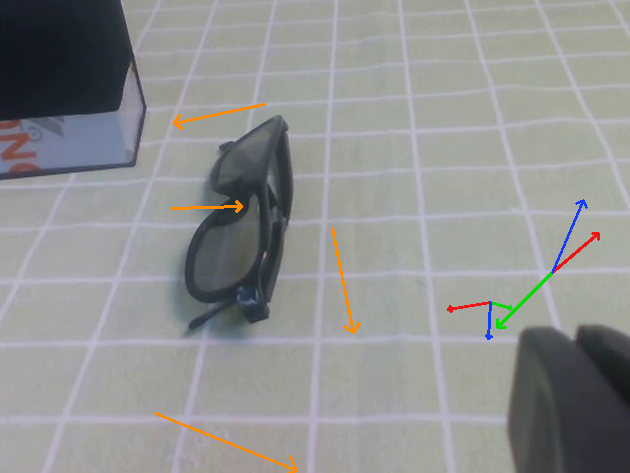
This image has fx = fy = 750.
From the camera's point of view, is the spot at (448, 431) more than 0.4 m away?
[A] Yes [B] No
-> B
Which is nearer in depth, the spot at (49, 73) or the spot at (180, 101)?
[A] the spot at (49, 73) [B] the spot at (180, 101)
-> A
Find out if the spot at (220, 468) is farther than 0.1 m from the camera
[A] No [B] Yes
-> B
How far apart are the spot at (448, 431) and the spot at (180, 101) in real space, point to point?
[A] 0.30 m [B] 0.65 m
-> A
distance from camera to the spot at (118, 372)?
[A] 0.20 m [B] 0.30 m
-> B
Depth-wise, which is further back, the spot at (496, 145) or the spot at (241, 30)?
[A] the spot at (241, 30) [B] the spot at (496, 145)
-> A
